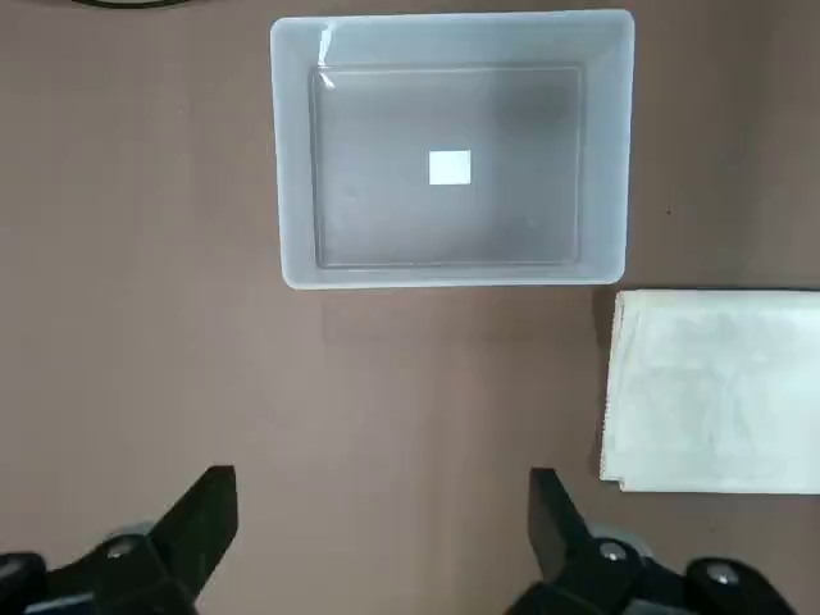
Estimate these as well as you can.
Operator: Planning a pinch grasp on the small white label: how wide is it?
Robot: Best guess: 4.6 centimeters.
